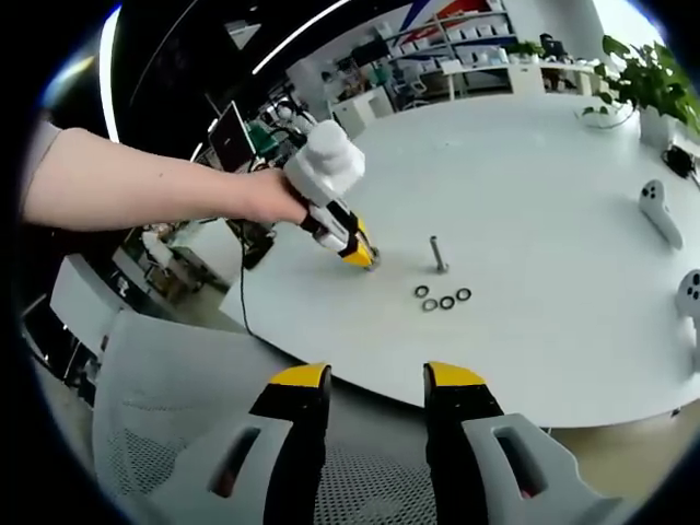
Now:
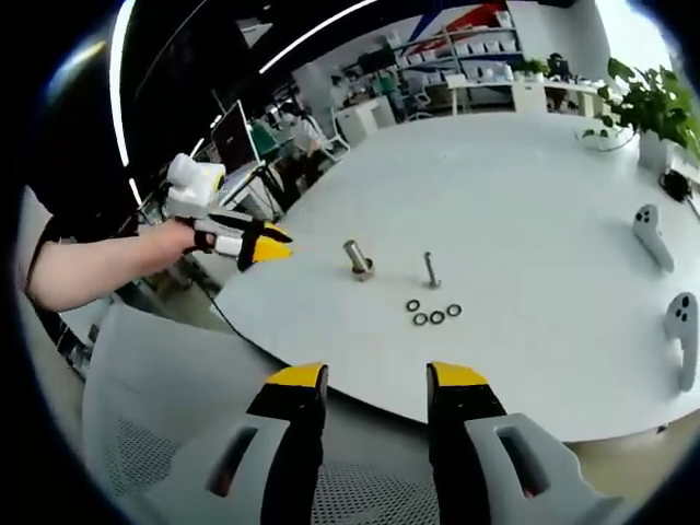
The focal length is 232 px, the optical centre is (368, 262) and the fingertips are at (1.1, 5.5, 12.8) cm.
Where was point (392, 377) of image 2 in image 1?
[398, 367]
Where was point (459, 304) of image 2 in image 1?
[469, 288]
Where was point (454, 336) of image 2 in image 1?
[463, 321]
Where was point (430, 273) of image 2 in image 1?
[437, 258]
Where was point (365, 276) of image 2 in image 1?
[372, 265]
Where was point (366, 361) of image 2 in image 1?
[374, 351]
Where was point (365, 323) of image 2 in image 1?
[373, 312]
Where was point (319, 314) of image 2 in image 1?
[327, 306]
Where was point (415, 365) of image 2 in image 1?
[422, 354]
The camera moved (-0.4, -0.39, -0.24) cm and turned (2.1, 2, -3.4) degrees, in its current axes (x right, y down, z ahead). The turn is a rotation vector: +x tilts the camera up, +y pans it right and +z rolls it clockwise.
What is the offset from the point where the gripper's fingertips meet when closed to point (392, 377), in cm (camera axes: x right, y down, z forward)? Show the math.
In image 1: (398, 367)
Lens distortion: small
Corrected for the turn = (398, 367) rotated by (-2.1, -2, 3.4) degrees = (384, 378)
Parallax in x = 384 - 392 = -8 px, too small to triangulate
Depth by eye ≈ 23.8 cm
Right of the camera ≈ 2.7 cm
Down from the camera ≈ 13.0 cm
From the fingertips = (right, down, depth) - fingertips = (2.7, 13.0, 23.8) - (1.1, 5.5, 12.8) = (1.6, 7.5, 11.0) cm
Between the fingers? no
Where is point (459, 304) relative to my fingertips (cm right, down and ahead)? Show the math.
In image 1: (469, 288)
Lens distortion: small
Corrected for the turn = (469, 288) rotated by (-2.1, -2, 3.4) degrees = (458, 302)
Parallax in y = 302 - 304 = -2 px, too small to triangulate
Depth by eye ≈ 26.9 cm
Right of the camera ≈ 11.4 cm
Down from the camera ≈ 5.2 cm
From the fingertips = (right, down, depth) - fingertips = (11.4, 5.2, 26.9) - (1.1, 5.5, 12.8) = (10.3, -0.3, 14.1) cm
Between the fingers? no
